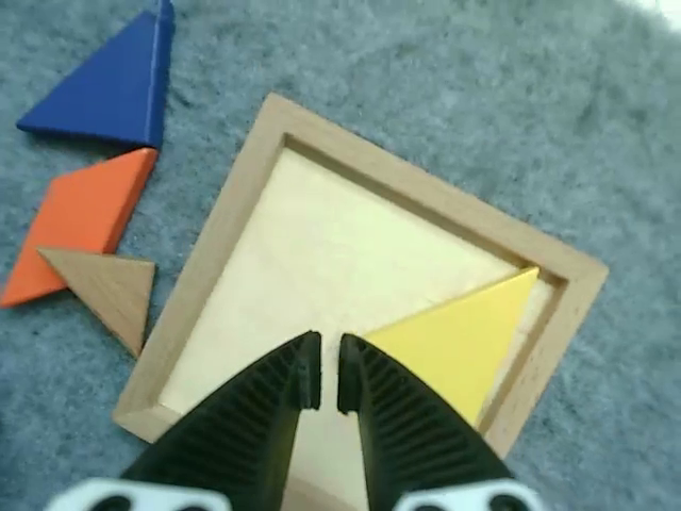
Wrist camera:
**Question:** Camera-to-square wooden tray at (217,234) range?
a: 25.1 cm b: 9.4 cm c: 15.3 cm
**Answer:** c

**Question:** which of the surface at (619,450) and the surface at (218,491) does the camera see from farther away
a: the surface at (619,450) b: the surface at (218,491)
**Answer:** a

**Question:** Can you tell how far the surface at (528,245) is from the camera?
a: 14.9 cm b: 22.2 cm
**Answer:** a

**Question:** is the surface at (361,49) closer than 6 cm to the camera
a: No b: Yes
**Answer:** a

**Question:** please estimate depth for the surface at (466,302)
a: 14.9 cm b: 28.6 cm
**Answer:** a

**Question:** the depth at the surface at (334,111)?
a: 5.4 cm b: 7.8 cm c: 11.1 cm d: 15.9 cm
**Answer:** d

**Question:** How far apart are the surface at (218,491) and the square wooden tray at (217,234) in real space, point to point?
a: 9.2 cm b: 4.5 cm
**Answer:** a

